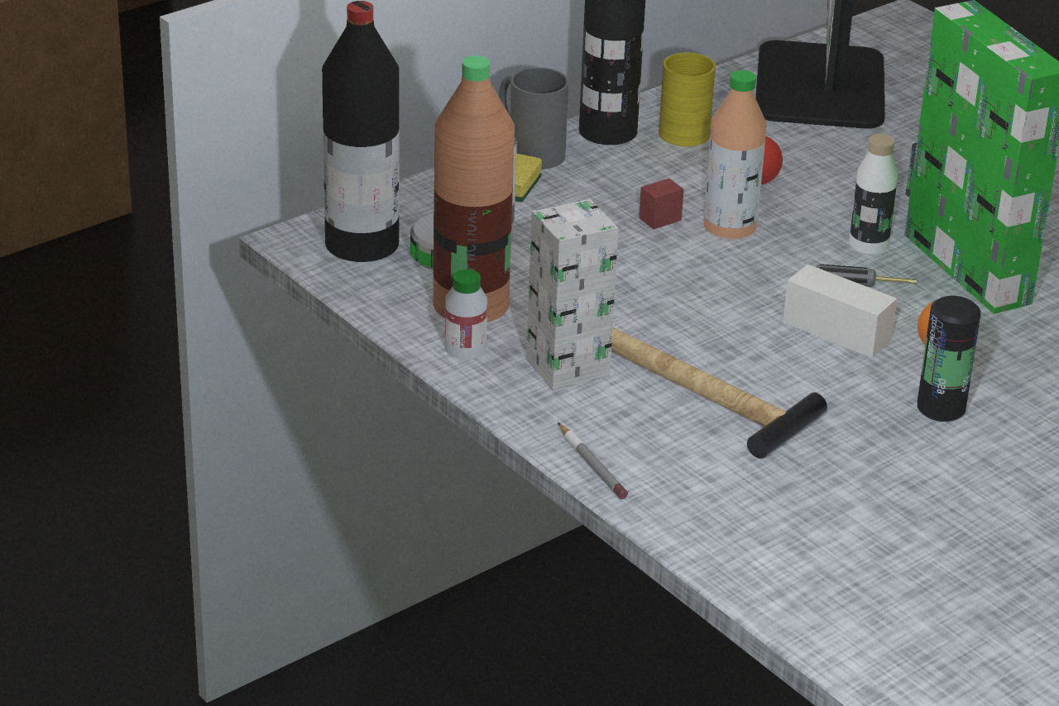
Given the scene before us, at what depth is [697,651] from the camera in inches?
143.03

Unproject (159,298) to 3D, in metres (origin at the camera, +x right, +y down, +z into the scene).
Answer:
(-0.649, -0.095, 4.370)

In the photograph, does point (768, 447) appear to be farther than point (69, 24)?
No

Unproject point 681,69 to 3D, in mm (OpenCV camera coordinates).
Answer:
(195, -364, 3201)

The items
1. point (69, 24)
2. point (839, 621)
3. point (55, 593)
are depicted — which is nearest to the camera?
point (839, 621)

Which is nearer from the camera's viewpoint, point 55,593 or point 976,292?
point 976,292

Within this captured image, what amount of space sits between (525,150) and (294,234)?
0.33 m

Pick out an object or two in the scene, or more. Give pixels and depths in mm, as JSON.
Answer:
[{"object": "mug", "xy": [539, 112], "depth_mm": 3087}, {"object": "bottle", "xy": [361, 141], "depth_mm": 2848}]

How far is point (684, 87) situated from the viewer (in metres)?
3.15

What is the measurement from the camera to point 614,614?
3697 millimetres

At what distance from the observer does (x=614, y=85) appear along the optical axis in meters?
3.14

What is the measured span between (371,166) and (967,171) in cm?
68.6

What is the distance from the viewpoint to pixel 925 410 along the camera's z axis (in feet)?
8.87

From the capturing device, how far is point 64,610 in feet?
12.03

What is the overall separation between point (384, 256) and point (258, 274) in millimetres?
302

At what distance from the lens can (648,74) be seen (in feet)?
11.44

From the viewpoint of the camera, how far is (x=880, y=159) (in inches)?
115.24

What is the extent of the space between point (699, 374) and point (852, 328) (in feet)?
0.66
